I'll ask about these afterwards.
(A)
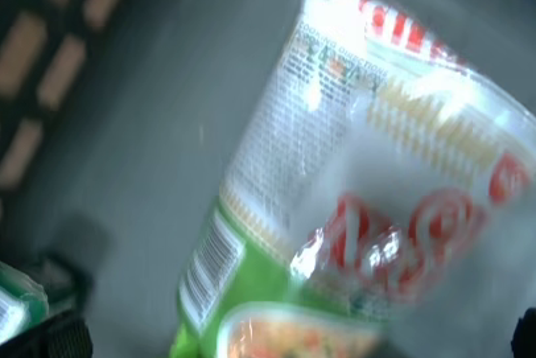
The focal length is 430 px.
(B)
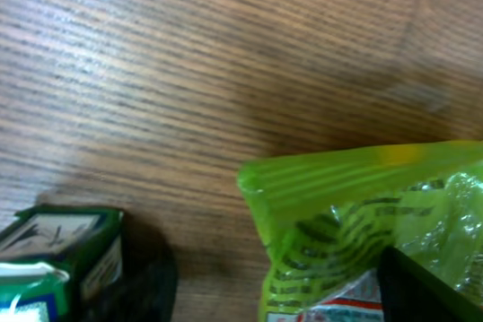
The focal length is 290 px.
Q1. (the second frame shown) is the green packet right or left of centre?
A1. left

